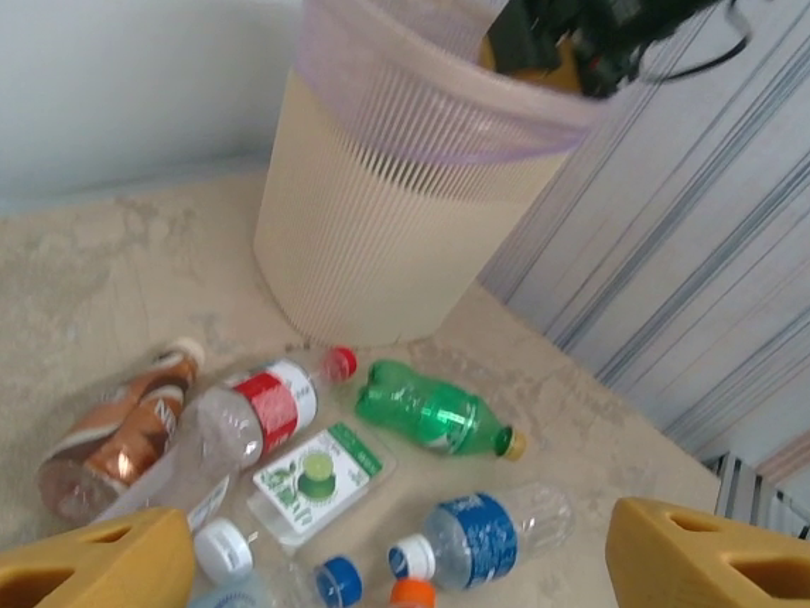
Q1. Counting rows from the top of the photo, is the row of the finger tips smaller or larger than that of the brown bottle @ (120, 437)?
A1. The row number is larger for the finger tips.

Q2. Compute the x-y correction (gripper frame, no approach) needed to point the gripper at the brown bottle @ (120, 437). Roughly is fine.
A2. Go 7 inches left and 6 inches down.

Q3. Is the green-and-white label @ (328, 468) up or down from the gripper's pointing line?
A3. Move down.

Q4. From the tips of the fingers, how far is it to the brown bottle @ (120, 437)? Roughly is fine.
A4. That's about 12 inches.

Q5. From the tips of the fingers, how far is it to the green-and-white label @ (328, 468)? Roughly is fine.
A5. That's about 13 inches.

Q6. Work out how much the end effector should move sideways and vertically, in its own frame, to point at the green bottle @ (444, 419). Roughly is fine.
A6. You'd move 2 inches right and 8 inches down.

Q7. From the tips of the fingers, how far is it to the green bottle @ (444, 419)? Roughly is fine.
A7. That's about 16 inches.

